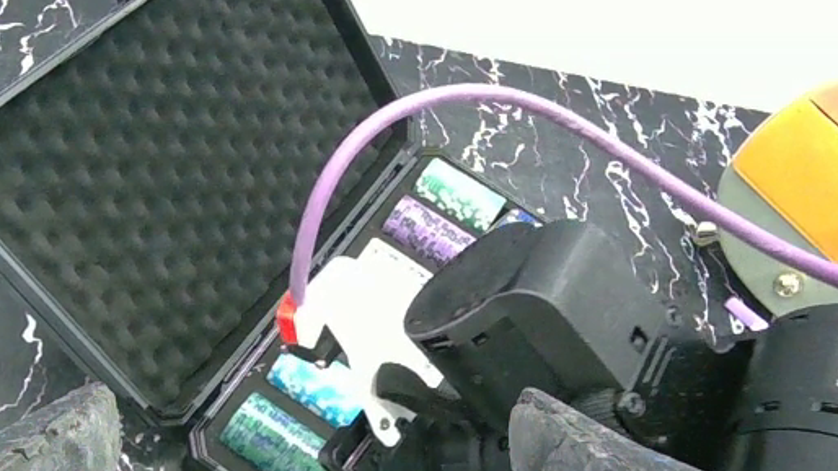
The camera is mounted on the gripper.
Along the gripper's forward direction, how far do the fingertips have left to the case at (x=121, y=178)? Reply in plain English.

The axial distance from the jaws to the case at (x=121, y=178) is 26.1 cm.

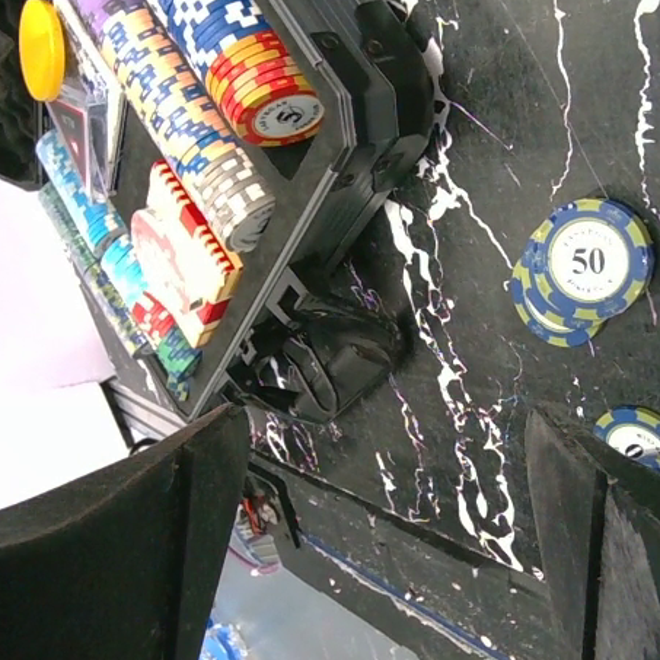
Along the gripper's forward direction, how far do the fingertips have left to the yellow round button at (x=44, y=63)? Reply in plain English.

The axial distance from the jaws to the yellow round button at (x=44, y=63) is 23.7 cm.

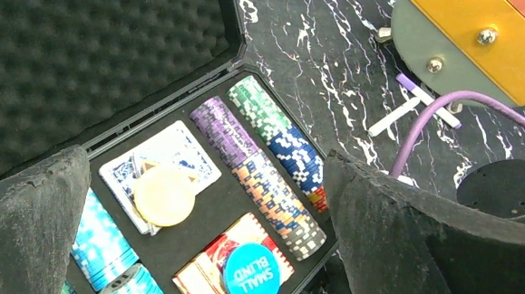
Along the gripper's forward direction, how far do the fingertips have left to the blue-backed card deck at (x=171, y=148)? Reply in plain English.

The axial distance from the jaws to the blue-backed card deck at (x=171, y=148) is 11.9 cm.

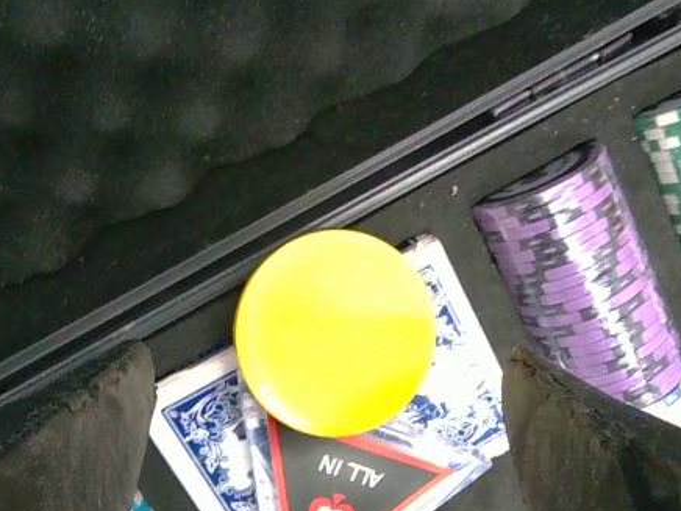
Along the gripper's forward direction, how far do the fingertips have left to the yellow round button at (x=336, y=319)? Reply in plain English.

The axial distance from the jaws to the yellow round button at (x=336, y=319) is 1.5 cm.

